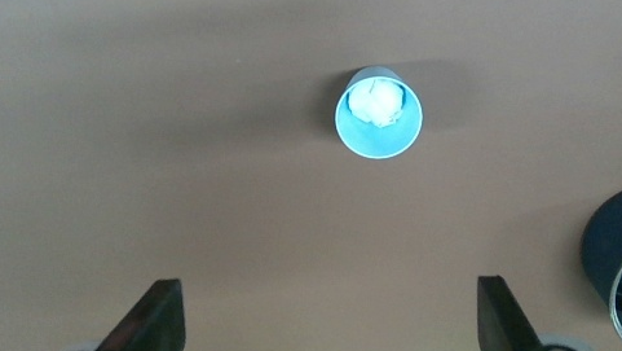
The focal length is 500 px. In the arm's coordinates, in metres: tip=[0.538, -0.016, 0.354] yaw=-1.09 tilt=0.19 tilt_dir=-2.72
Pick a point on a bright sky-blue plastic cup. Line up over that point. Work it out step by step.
Bright sky-blue plastic cup: at (371, 141)
Going straight down, the gripper lands at: (354, 52)
Error right in the image ≈ 0.017 m
Error up in the image ≈ -0.079 m
Image right, in the arm's axes = (cos(yaw), sin(yaw)) = (cos(-1.09), sin(-1.09)) = (0.462, -0.887)
Image up, in the arm's axes = (-sin(yaw), cos(yaw)) = (0.887, 0.462)
Move = error right × image right + error up × image up = 0.017 × (0.462, -0.887) + (-0.079) × (0.887, 0.462) = (-0.062, -0.052) m
Goal = tip + move = (0.538, -0.016) + (-0.062, -0.052) = (0.476, -0.068) m
Length of the move = √((-0.062)² + (-0.052)²) = 0.081 m
Lined up before the move (within 0.02 m)? 0.081 ≥ 0.02, so no
